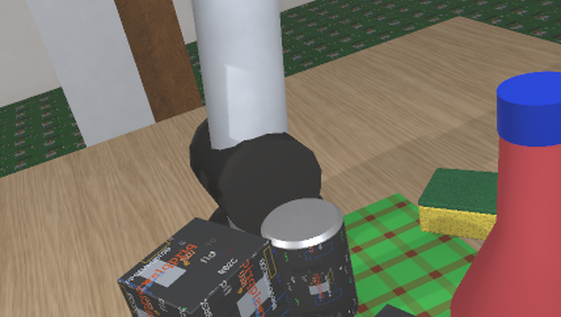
Which one is less deep in the scene, the spot at <283, 300> or the can at <313, 262>?
[A] the spot at <283, 300>
[B] the can at <313, 262>
[A] the spot at <283, 300>
Checking: how far is the spot at <319, 170> from my camera right now?
[A] 1.302 m
[B] 2.720 m
[C] 0.623 m
[D] 0.298 m
[C] 0.623 m
Are the camera and the spot at <156, 258> more than 0.84 m apart?
[A] No
[B] Yes
[A] No
distance camera the spot at <121, 316>
[A] 0.453 m
[B] 0.634 m
[C] 0.888 m
[D] 1.244 m
[B] 0.634 m
Can you tell if the spot at <304, 315> is more than 0.2 m away from the camera?
[A] No
[B] Yes
[B] Yes
Depth estimate for the spot at <197, 18>, please.
[A] 1.066 m
[B] 0.568 m
[C] 0.302 m
[B] 0.568 m
Camera-to-spot at <518, 156> range?
[A] 0.236 m
[B] 0.066 m
[C] 0.447 m
[D] 0.125 m
[A] 0.236 m
Between the can at <313, 262> and the spot at <121, 316>, how far is it?
[A] 0.066 m
[B] 0.129 m
[C] 0.252 m
[D] 0.034 m
[C] 0.252 m
